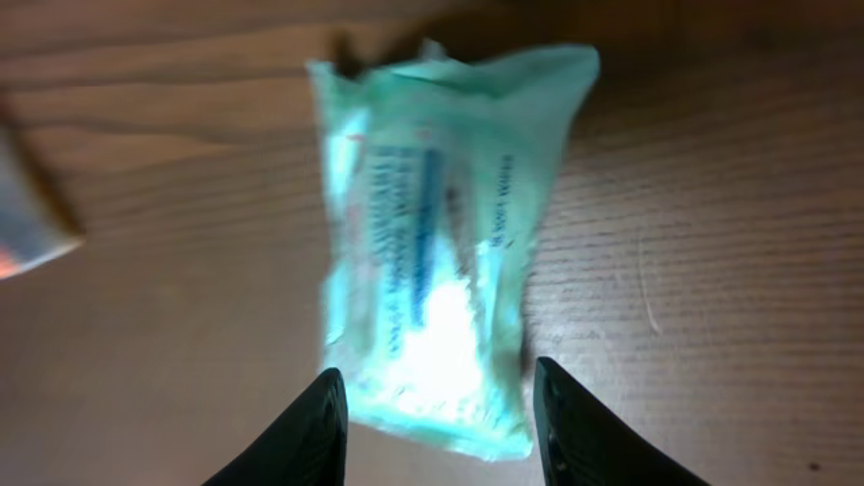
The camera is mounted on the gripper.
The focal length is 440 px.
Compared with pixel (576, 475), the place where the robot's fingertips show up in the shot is higher.
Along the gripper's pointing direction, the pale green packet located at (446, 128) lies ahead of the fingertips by 1.4 in.
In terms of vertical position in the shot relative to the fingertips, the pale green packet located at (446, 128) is further up.
